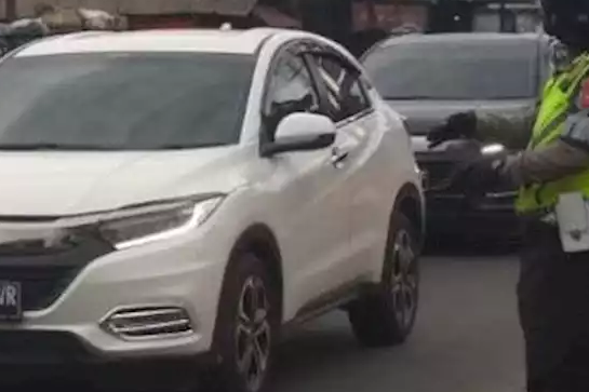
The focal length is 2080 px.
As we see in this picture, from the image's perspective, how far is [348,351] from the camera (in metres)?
10.8

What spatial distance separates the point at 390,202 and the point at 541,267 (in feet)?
14.3

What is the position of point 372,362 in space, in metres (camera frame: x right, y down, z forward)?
(0.39, 0.83, 10.42)

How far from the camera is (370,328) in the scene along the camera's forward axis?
1086 cm

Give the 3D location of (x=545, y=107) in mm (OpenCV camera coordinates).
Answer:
(780, -276, 6466)

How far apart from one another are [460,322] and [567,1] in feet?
18.7

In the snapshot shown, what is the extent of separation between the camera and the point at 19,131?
373 inches

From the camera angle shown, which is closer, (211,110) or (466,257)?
(211,110)

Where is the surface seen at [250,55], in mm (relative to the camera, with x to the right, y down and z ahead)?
(-209, -664, 9883)

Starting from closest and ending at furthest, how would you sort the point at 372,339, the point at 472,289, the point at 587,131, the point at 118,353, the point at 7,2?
the point at 587,131, the point at 118,353, the point at 372,339, the point at 472,289, the point at 7,2

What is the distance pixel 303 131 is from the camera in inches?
364

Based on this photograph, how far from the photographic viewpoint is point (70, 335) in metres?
8.30

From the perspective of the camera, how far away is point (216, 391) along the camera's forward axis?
872 centimetres

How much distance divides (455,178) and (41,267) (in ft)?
7.79

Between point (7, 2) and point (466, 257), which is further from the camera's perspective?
point (7, 2)

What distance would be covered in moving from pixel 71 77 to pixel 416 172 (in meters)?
2.29

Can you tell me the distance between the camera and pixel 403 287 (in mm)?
11011

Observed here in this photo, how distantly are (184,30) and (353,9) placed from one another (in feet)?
130

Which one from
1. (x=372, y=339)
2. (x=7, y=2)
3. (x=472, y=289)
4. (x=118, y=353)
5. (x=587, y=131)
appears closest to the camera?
(x=587, y=131)

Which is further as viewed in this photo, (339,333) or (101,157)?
(339,333)

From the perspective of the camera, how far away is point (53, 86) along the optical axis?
32.3ft

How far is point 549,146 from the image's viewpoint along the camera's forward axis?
248 inches

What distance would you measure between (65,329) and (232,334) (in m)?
0.75
